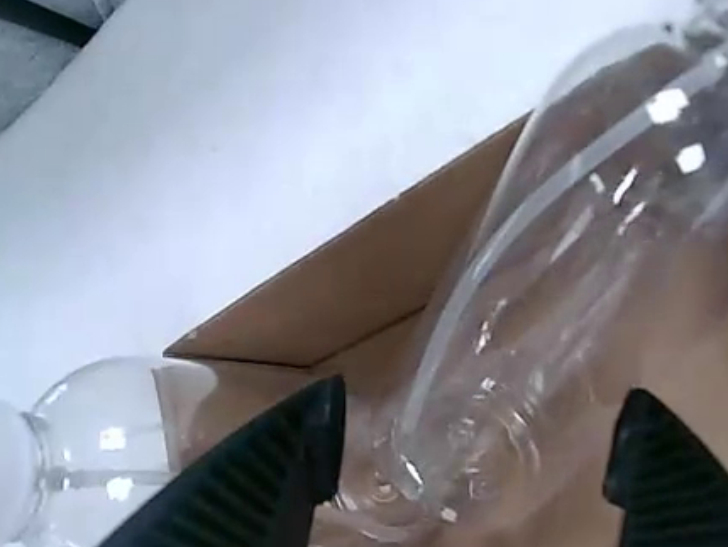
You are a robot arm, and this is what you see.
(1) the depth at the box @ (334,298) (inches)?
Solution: 7.4 in
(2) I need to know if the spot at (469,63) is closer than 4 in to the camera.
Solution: no
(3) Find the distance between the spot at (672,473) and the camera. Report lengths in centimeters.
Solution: 10.6 cm
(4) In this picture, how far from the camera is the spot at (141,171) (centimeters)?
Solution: 32.2 cm
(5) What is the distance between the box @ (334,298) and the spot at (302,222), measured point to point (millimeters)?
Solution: 72 mm
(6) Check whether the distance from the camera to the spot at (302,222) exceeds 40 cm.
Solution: no
